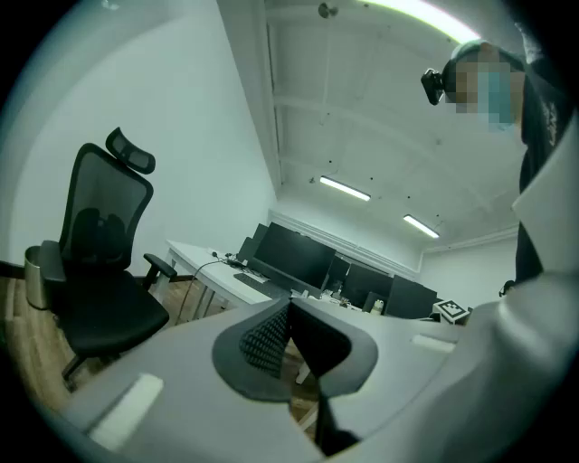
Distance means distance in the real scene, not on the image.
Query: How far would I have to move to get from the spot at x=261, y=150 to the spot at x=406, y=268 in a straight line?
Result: ~16.5 feet
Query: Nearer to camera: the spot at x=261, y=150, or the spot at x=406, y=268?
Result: The spot at x=261, y=150, I think.
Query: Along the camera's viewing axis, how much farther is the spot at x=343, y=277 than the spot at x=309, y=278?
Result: Looks like 1.6 feet.
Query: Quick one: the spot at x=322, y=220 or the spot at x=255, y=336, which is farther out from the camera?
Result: Farther: the spot at x=322, y=220
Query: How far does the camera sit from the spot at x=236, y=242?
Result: About 8.8 feet.
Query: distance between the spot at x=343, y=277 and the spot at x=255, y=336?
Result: That's roughly 5.1 feet.
